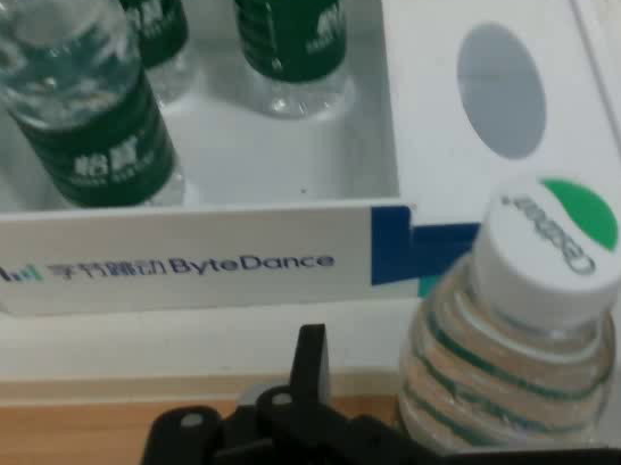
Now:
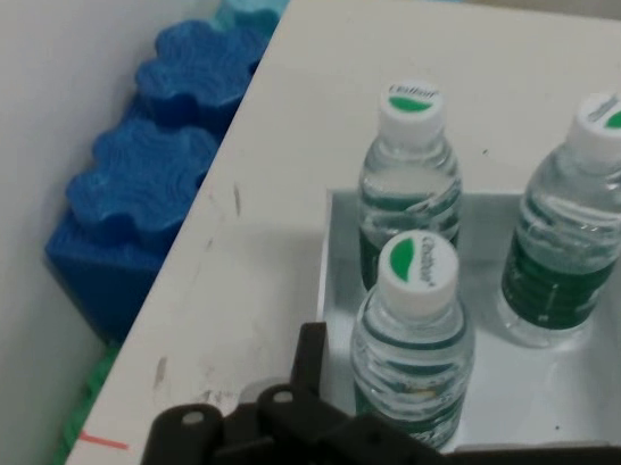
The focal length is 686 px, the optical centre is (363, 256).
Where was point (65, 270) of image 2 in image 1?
out of view
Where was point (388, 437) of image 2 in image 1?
on the gripper
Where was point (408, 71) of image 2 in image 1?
out of view
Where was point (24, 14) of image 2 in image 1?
out of view
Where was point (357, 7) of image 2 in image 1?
out of view
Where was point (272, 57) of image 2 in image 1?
out of view
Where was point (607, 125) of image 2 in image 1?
out of view
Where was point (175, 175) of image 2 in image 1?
out of view
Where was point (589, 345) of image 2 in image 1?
[350, 112]
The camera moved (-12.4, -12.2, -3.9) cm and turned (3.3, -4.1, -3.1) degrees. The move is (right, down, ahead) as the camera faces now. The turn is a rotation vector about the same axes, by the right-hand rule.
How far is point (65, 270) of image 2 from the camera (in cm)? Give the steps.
In image 1: out of view, so can't triangulate
Depth by eye ~ 62.2 cm
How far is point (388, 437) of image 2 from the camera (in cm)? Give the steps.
In image 1: it moves with the camera, so can't triangulate
Depth by eye ~ 11.6 cm
